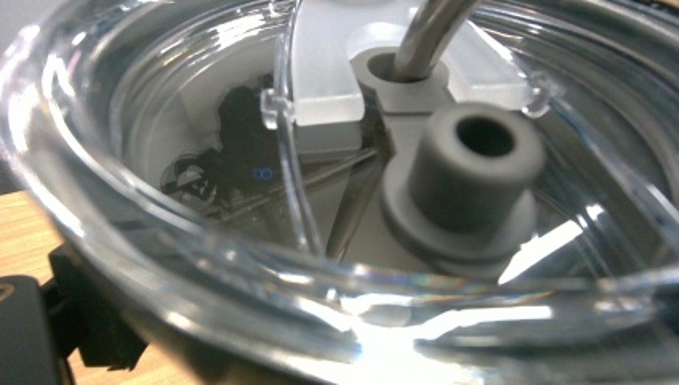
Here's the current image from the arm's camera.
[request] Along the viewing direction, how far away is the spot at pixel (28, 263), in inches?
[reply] 12 inches
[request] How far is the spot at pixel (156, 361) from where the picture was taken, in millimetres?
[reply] 251 millimetres
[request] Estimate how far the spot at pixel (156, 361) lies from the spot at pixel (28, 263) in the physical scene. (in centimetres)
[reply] 16 centimetres
